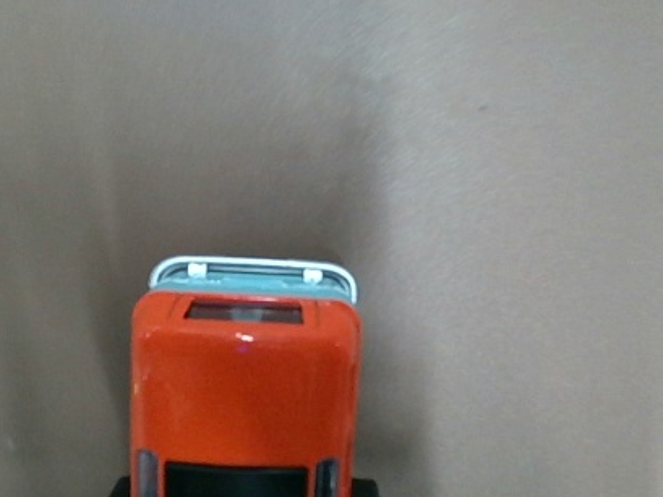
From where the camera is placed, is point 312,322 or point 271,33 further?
point 271,33

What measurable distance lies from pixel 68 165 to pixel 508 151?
4.60 inches

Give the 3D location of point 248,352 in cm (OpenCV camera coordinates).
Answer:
(-1.6, 2.0, 11.7)

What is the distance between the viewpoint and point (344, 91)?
16.7cm

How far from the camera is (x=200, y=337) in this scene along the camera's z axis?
117mm

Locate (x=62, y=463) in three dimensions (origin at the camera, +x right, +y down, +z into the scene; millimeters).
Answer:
(-78, 62, 172)

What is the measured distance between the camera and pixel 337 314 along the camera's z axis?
5.02 inches

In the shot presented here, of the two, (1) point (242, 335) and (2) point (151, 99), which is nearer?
(1) point (242, 335)

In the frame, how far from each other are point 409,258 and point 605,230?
0.177 ft

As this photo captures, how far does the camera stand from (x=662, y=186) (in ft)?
0.577

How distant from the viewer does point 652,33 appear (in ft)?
0.561

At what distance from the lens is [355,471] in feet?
0.586

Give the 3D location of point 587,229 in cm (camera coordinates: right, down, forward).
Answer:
(6.9, -0.5, 17.6)

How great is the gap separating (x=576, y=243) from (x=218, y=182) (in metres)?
0.099

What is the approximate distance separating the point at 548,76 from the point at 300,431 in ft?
0.372

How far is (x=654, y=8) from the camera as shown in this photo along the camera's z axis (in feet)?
0.559

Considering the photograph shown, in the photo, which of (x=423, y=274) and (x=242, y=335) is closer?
(x=242, y=335)

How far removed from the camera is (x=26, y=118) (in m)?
0.162

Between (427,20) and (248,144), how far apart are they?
0.056 metres

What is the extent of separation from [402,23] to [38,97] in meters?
0.097

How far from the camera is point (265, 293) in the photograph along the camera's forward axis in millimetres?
134
